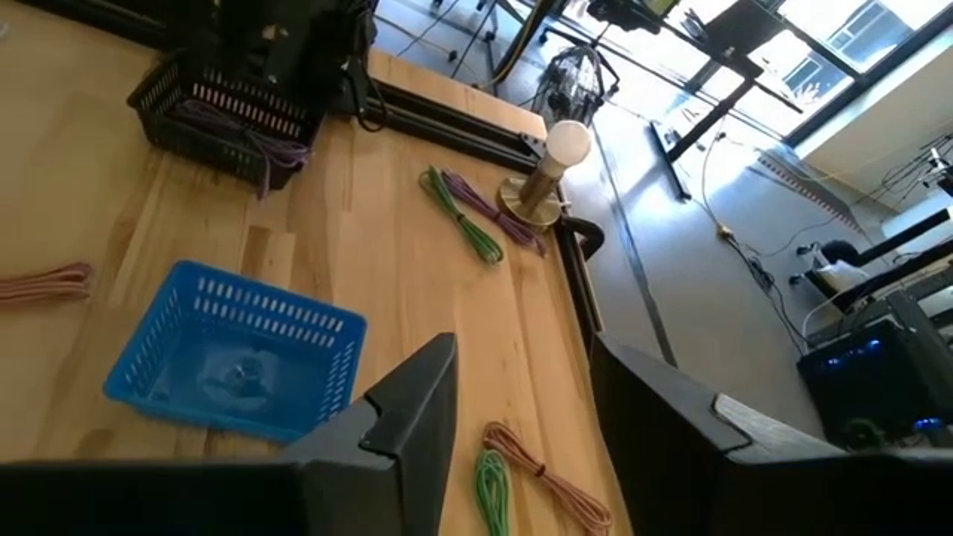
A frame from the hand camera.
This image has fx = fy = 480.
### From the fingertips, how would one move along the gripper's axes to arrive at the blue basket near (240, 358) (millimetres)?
Left: 218 millimeters, then down: 156 millimeters, then forward: 256 millimeters

